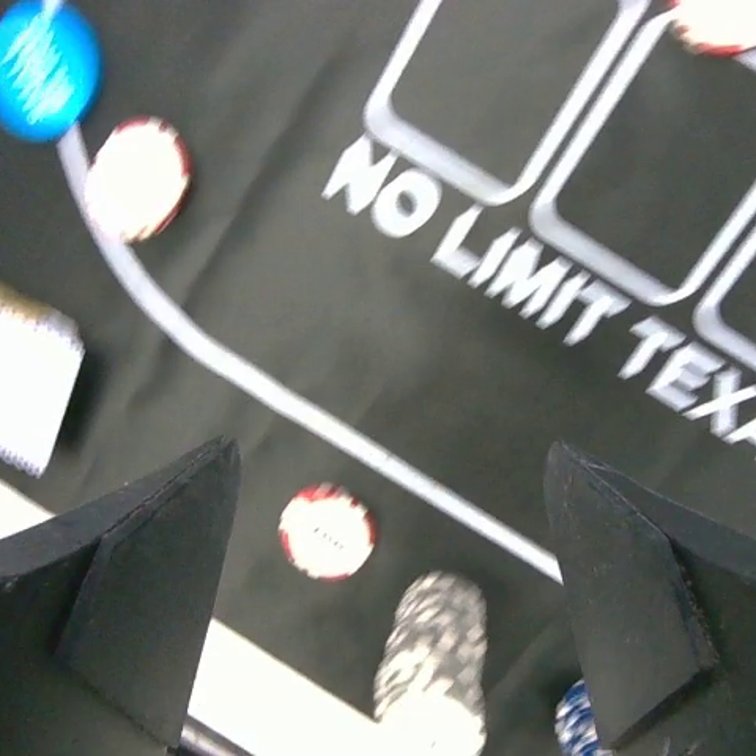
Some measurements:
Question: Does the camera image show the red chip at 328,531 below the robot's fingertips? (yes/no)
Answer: yes

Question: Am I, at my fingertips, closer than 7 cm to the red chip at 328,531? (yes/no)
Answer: no

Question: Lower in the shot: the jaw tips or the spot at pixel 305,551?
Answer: the spot at pixel 305,551

